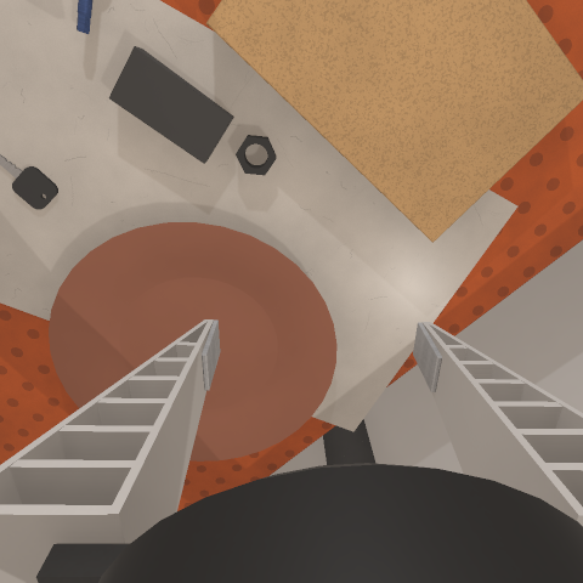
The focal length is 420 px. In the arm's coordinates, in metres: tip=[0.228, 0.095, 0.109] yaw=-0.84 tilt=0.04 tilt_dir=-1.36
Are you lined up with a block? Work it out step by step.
Block: pixel (170, 105)
Going straight down, the gripper lands at: (293, 200)
Offset right in the image ≈ -0.084 m
Offset up in the image ≈ 0.068 m
Image right, in the arm's axes = (cos(yaw), sin(yaw)) = (cos(-0.84), sin(-0.84)) = (0.667, -0.745)
Image up, in the arm's axes = (-sin(yaw), cos(yaw)) = (0.745, 0.667)
Move = offset right × image right + offset up × image up = -0.084 × (0.667, -0.745) + 0.068 × (0.745, 0.667) = (-0.005, 0.108) m
Goal = tip + move = (0.228, 0.095) + (-0.005, 0.108) = (0.223, 0.203) m
Length of the move = √((-0.005)² + 0.108²) = 0.108 m
Lined up (within 0.02 m)? 0.108 ≥ 0.02, so no
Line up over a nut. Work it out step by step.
Nut: pixel (256, 168)
Going straight down, the gripper lands at: (293, 200)
Offset right in the image ≈ -0.028 m
Offset up in the image ≈ 0.026 m
Image right, in the arm's axes = (cos(yaw), sin(yaw)) = (cos(-0.84), sin(-0.84)) = (0.667, -0.745)
Image up, in the arm's axes = (-sin(yaw), cos(yaw)) = (0.745, 0.667)
Move = offset right × image right + offset up × image up = -0.028 × (0.667, -0.745) + 0.026 × (0.745, 0.667) = (0.001, 0.038) m
Goal = tip + move = (0.228, 0.095) + (0.001, 0.038) = (0.229, 0.133) m
Length of the move = √(0.001² + 0.038²) = 0.038 m
Lined up to begin with (within 0.02 m)? 0.038 ≥ 0.02, so no
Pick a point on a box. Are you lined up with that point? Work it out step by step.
Box: pixel (413, 88)
Going straight down, the gripper lands at: (293, 200)
Offset right in the image ≈ 0.076 m
Offset up in the image ≈ 0.081 m
Image right, in the arm's axes = (cos(yaw), sin(yaw)) = (cos(-0.84), sin(-0.84)) = (0.667, -0.745)
Image up, in the arm's axes = (-sin(yaw), cos(yaw)) = (0.745, 0.667)
Move = offset right × image right + offset up × image up = 0.076 × (0.667, -0.745) + 0.081 × (0.745, 0.667) = (0.111, -0.003) m
Goal = tip + move = (0.228, 0.095) + (0.111, -0.003) = (0.339, 0.092) m
Length of the move = √(0.111² + (-0.003)²) = 0.111 m
Lined up (within 0.02 m)? 0.111 ≥ 0.02, so no
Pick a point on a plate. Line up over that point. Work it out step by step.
Plate: pixel (182, 290)
Going straight down, the gripper lands at: (293, 200)
Offset right in the image ≈ -0.093 m
Offset up in the image ≈ -0.078 m
Image right, in the arm's axes = (cos(yaw), sin(yaw)) = (cos(-0.84), sin(-0.84)) = (0.667, -0.745)
Image up, in the arm's axes = (-sin(yaw), cos(yaw)) = (0.745, 0.667)
Move = offset right × image right + offset up × image up = -0.093 × (0.667, -0.745) + (-0.078) × (0.745, 0.667) = (-0.120, 0.017) m
Goal = tip + move = (0.228, 0.095) + (-0.120, 0.017) = (0.108, 0.112) m
Length of the move = √((-0.120)² + 0.017²) = 0.121 m
Lined up to begin with (within 0.02 m)? 0.121 ≥ 0.02, so no
